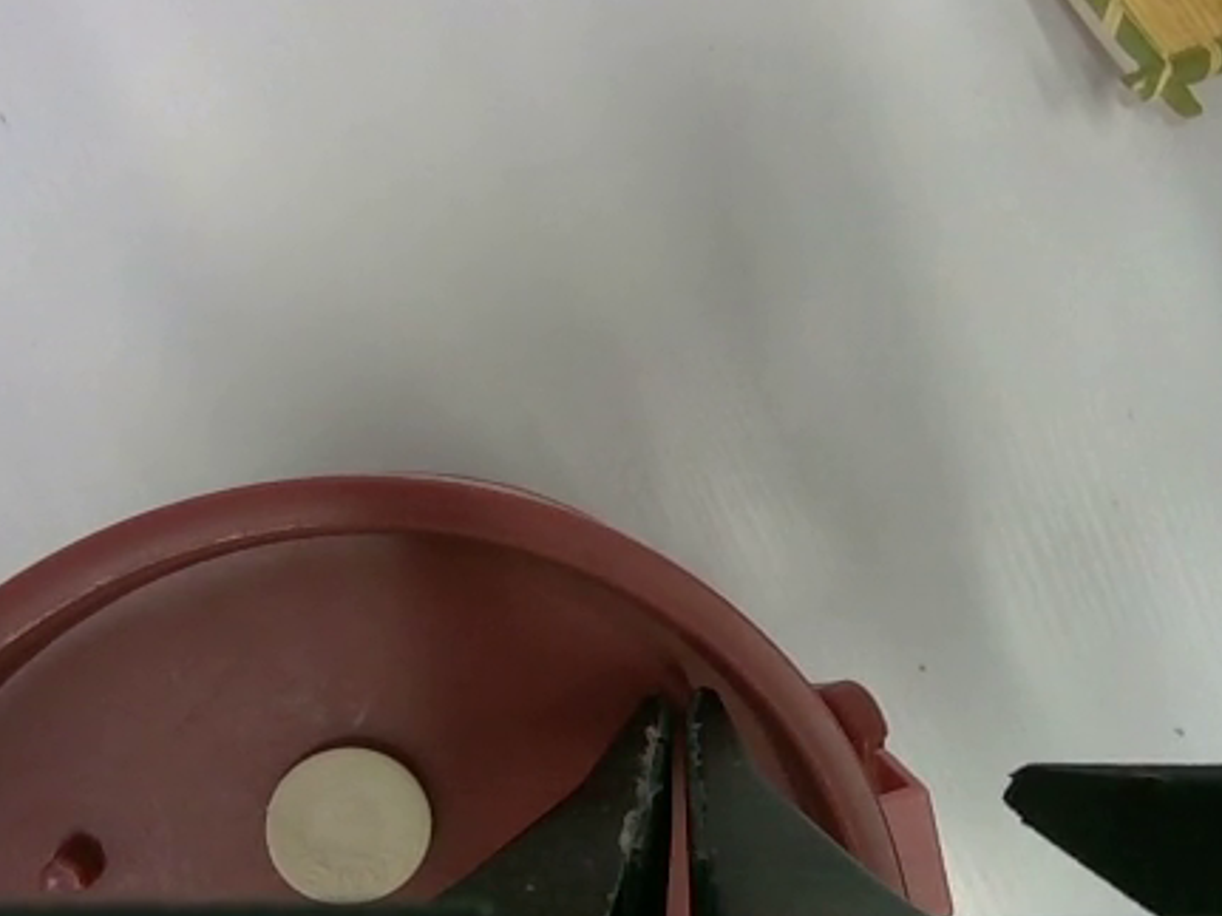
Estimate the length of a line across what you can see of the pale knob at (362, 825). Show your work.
Actual size ≈ 2.1 cm
Endpoints: (265, 825), (432, 825)
Apparent size = 432 − 265 = 167 px
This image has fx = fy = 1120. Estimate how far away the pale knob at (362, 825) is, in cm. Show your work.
Depth = focal length × actual size / apparent size = 1120 × 2.1 / 167 = 14.1 cm
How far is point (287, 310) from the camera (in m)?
0.283
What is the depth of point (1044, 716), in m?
0.330
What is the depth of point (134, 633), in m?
0.137
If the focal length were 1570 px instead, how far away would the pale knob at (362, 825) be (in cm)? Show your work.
Depth = focal length × actual size / apparent size = 1570 × 2.1 / 167 = 19.7 cm
